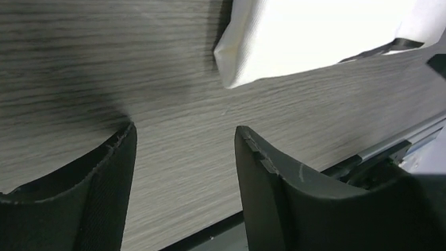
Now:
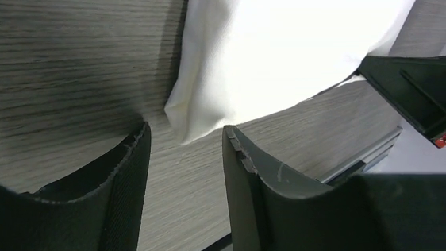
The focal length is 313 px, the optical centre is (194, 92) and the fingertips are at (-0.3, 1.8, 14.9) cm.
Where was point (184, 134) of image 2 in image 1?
[232, 80]
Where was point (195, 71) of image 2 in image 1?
[246, 14]
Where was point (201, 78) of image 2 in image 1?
[251, 21]
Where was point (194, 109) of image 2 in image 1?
[242, 54]
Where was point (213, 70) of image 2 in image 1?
[265, 11]
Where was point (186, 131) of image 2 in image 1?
[233, 77]
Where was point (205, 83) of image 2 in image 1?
[256, 27]
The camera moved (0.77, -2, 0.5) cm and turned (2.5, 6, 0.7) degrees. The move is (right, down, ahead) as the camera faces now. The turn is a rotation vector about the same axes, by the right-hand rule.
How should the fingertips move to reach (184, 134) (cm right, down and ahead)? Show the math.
In image 1: (232, 80)
Lens distortion: small
Corrected for the turn = (232, 80) rotated by (-2.5, -6, -0.7) degrees = (199, 93)
Disparity in y = 93 - 134 = -41 px
Pixels from centre = 93 - 92 = 1 px
Depth = (focal length × move down - pixels from centre × move ahead) / disparity = (313 × (-2) - 1 × 0.5) / (-41) = (-626 - 0.5) / (-41) = -626.5 / (-41) = 15.3 cm
Right of the camera = (x - centre x) × depth / focal length = (184 - 194) × 15.3 / 313 = -0.5 cm
Down from the camera = (y - centre y) × depth / focal length = (134 - 92) × 15.3 / 313 = 2.1 cm
From the fingertips = (right, down, depth) - fingertips = (-0.5, 2.1, 15.3) - (-0.3, 1.8, 14.9) = (-0.2, 0.3, 0.4) cm
Between the fingers? yes
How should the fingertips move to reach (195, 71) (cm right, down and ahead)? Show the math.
In image 1: (246, 14)
Lens distortion: small
Corrected for the turn = (246, 14) rotated by (-2.5, -6, -0.7) degrees = (212, 29)
Disparity in y = 29 - 71 = -42 px
Pixels from centre = 29 - 92 = -63 px
Depth = (focal length × move down - pixels from centre × move ahead) / disparity = (313 × (-2) - (-63) × 0.5) / (-42) = (-626 - (-31.5)) / (-42) = -594.5 / (-42) = 14.2 cm
Right of the camera = (x - centre x) × depth / focal length = (195 - 194) × 14.2 / 313 = 0.0 cm
Down from the camera = (y - centre y) × depth / focal length = (71 - 92) × 14.2 / 313 = -1.0 cm
From the fingertips = (right, down, depth) - fingertips = (0.0, -1.0, 14.2) - (-0.3, 1.8, 14.9) = (0.3, -2.8, -0.7) cm
Between the fingers? no
